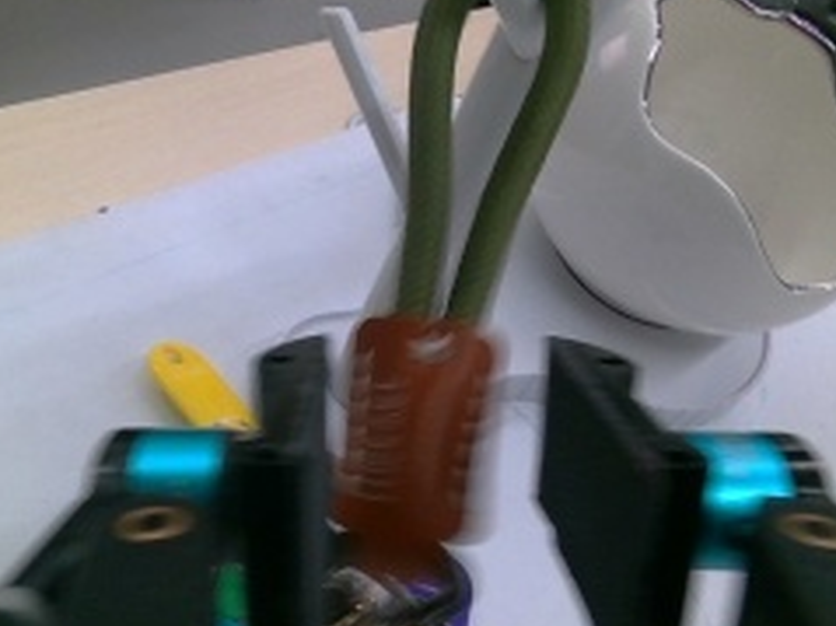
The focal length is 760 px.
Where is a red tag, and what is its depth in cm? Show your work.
Pixel: (421, 358)
Edges: (398, 553), (427, 321)
Apparent span = √((427 − 398)² + (553 − 321)²) = 234 px
Real span ≈ 3.1 cm
Distance = focal length × real span / apparent span = 760 × 3.1 / 234 = 10.1 cm
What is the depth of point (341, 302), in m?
0.27
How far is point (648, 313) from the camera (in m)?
0.27
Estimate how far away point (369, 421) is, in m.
0.10
